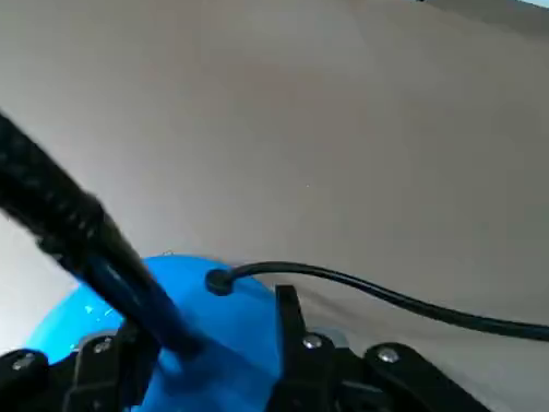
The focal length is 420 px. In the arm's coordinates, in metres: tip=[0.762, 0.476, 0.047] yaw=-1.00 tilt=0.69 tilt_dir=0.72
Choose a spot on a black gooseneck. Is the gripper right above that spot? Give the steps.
Black gooseneck: pixel (119, 262)
Going straight down, the gripper lands at: (231, 313)
Gap right in the image ~ -0.002 m
Gap up in the image ~ -0.013 m (measured parallel to the ground, though from here the point appears above the landing spot)
Image right, in the arm's axes = (cos(yaw), sin(yaw)) = (cos(-1.00), sin(-1.00)) = (0.540, -0.841)
Image up, in the arm's axes = (-sin(yaw), cos(yaw)) = (0.841, 0.540)
Move = gap right * image right + gap up * image up = -0.002 * (0.540, -0.841) + (-0.013) * (0.841, 0.540) = (-0.012, -0.005) m
Target = tip + move = (0.762, 0.476) + (-0.012, -0.005) = (0.750, 0.471) m
Distance to move = sqrt((-0.012)**2 + (-0.005)**2) = 0.013 m
Lined up (within 0.02 m)? 0.013 < 0.02, so yes
